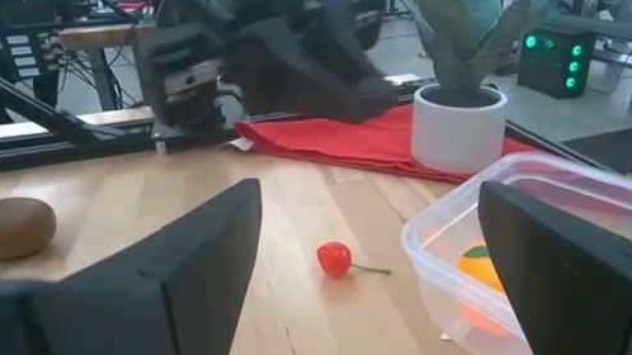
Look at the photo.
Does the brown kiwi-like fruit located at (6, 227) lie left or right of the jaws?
Left, no doubt.
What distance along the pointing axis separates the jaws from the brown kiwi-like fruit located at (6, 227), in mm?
Roughly 185 mm ahead of the tips.
